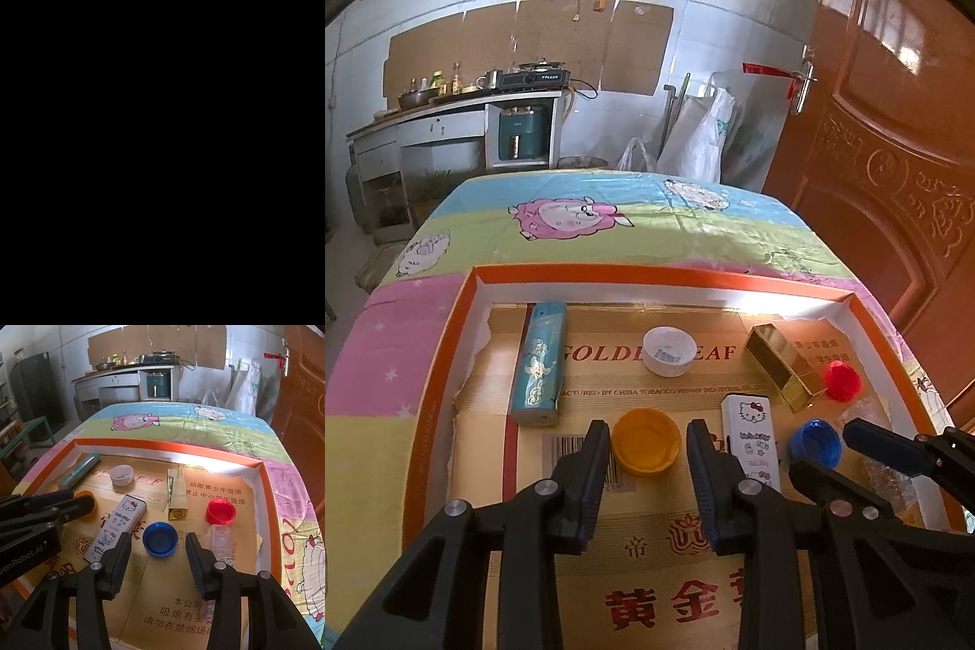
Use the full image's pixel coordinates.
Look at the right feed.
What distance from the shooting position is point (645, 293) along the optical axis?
20.3cm

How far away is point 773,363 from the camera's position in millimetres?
177

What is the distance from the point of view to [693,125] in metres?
1.121

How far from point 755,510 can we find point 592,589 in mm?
80

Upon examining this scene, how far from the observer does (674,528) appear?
0.111 m

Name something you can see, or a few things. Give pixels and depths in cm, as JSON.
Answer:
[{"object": "cartoon cloth", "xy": [564, 220], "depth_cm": 29.4}, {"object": "shallow orange-rimmed tray", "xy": [654, 276], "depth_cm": 19.7}, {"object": "teal box", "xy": [538, 370], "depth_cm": 14.2}, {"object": "Hello Kitty tin", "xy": [754, 440], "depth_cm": 13.4}, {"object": "blue cap", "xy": [816, 443], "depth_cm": 14.2}, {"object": "white cap", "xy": [670, 350], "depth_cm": 17.0}]

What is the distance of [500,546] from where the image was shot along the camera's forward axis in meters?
0.059

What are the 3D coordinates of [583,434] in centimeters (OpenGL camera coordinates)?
(-3.1, -5.0, -13.4)

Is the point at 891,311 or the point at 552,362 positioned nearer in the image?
the point at 552,362

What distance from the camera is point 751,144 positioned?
1234 mm

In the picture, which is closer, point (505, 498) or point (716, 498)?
point (716, 498)

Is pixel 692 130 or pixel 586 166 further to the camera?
pixel 586 166

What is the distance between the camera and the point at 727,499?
72mm

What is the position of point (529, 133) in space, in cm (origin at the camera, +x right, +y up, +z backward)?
(-58.6, 95.2, -121.2)

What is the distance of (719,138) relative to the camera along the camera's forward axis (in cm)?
110.4

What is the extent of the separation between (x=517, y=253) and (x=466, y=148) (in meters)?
1.662

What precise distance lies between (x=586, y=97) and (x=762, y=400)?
188.7 cm

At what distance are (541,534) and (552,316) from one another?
0.132m
